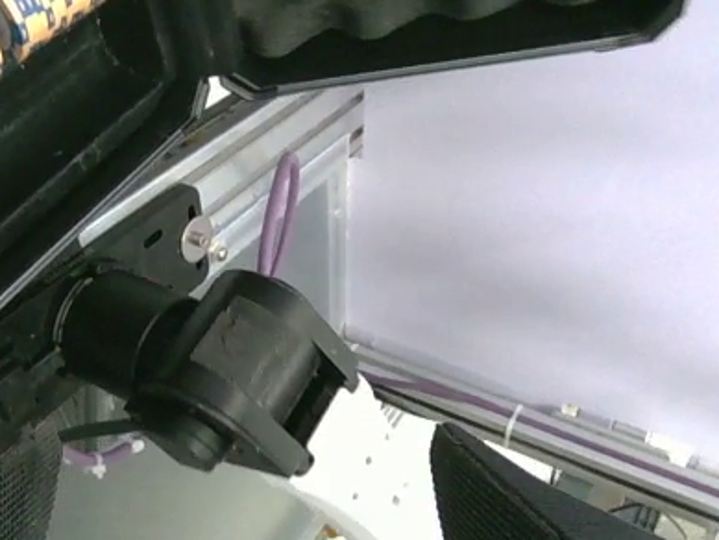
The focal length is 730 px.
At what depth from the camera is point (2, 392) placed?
13.12 inches

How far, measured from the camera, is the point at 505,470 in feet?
0.380

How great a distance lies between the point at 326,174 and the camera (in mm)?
586

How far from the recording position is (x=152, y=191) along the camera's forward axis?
1.326ft

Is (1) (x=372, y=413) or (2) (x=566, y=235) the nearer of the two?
(1) (x=372, y=413)

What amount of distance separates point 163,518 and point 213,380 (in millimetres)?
281

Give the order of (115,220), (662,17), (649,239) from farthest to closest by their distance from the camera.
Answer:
1. (649,239)
2. (115,220)
3. (662,17)

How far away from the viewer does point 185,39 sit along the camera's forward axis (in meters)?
0.326

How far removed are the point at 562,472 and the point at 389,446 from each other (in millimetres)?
350

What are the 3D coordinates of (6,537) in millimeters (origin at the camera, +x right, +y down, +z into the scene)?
(-57, 43, 108)

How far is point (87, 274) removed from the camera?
1.181 ft

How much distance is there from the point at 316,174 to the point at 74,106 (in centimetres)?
26.5

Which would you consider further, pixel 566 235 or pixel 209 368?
pixel 566 235

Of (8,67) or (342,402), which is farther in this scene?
(342,402)

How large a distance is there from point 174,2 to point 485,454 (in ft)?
0.853

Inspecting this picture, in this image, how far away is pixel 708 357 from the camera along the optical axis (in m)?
0.562

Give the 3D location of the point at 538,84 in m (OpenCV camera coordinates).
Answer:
(0.120, -0.124, 0.521)

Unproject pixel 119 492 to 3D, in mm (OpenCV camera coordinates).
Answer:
(-160, 148, 457)

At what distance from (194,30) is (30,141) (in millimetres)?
87

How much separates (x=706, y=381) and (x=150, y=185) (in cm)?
43.6

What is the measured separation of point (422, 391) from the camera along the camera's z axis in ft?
2.253

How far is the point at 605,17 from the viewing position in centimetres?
36.5

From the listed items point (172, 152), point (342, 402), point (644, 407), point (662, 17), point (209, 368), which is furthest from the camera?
point (644, 407)
